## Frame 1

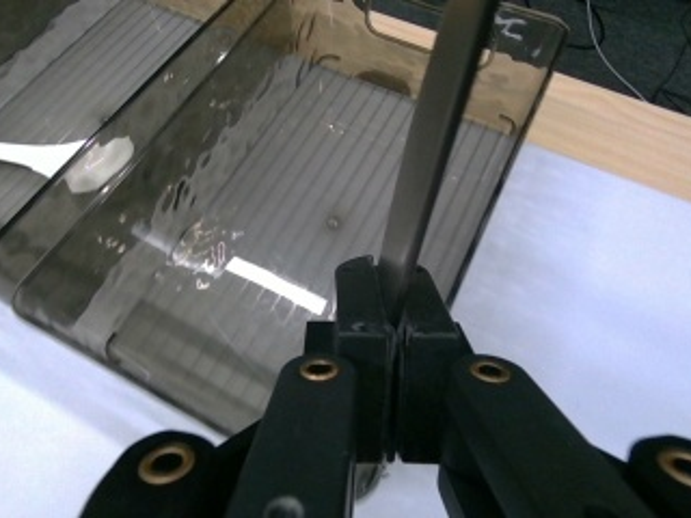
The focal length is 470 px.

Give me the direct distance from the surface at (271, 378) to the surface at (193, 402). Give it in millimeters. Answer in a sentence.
The surface at (271, 378) and the surface at (193, 402) are 40 mm apart.

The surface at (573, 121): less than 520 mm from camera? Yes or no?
Yes

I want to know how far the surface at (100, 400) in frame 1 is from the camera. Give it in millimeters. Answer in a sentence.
Seen from the camera, the surface at (100, 400) in frame 1 lies at a depth of 232 mm.

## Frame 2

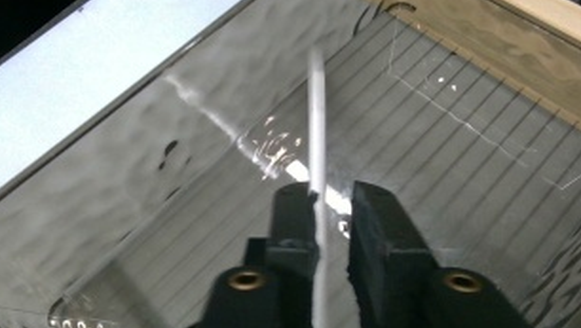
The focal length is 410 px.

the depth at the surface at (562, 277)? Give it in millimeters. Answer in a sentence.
The surface at (562, 277) sits 155 mm from the camera.

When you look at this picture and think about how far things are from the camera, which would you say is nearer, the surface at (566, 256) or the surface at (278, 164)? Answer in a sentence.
Of the surface at (566, 256) and the surface at (278, 164), nearest the camera position is the surface at (566, 256).

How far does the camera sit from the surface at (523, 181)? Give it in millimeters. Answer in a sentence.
Looking through the camera, the surface at (523, 181) is about 193 mm away.

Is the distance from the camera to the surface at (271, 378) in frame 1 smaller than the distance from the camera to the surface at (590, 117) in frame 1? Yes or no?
Yes

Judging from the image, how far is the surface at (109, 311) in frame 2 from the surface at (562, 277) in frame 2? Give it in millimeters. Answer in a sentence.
The vector from the surface at (109, 311) in frame 2 to the surface at (562, 277) in frame 2 has a length of 192 mm.

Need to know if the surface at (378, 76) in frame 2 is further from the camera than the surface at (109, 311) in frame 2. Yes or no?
Yes

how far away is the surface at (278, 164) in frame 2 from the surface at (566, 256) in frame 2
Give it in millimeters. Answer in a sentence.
The distance from the surface at (566, 256) in frame 2 to the surface at (278, 164) in frame 2 is 134 mm.

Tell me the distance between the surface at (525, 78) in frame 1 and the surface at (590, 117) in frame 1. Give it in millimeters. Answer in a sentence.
The vector from the surface at (525, 78) in frame 1 to the surface at (590, 117) in frame 1 has a length of 78 mm.

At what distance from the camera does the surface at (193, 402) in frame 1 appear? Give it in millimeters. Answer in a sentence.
From the lens, the surface at (193, 402) in frame 1 is about 232 mm away.

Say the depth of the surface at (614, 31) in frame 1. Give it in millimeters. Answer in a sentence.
From where the picture was taken, the surface at (614, 31) in frame 1 is about 1323 mm away.

